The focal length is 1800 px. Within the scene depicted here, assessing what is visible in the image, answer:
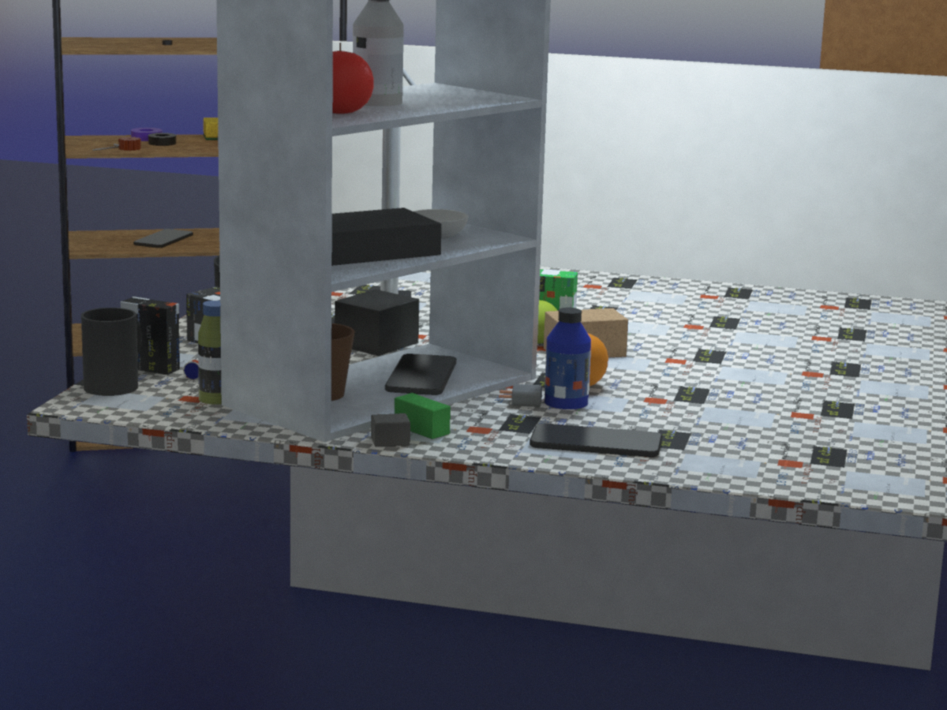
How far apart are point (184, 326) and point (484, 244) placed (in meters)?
0.538

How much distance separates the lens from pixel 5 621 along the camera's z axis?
10.391ft

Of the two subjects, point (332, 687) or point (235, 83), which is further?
point (332, 687)

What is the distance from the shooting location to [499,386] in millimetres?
2385

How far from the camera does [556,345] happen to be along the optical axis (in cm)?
229.3

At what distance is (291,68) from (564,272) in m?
0.696

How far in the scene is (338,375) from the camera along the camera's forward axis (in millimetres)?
2277

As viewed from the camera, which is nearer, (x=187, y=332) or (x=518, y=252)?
(x=518, y=252)

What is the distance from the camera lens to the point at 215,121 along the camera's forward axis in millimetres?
4048

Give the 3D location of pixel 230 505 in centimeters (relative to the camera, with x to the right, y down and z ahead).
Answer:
(-50.5, 31.2, 373.0)

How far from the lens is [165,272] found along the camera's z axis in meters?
5.613

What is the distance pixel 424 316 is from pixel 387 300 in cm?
18.2

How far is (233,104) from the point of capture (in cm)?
216.1

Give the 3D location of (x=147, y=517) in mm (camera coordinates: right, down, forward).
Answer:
(-663, 330, 3655)

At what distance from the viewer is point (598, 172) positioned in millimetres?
2990

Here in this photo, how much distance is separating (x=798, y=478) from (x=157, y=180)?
17.259 ft

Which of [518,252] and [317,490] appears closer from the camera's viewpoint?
[518,252]
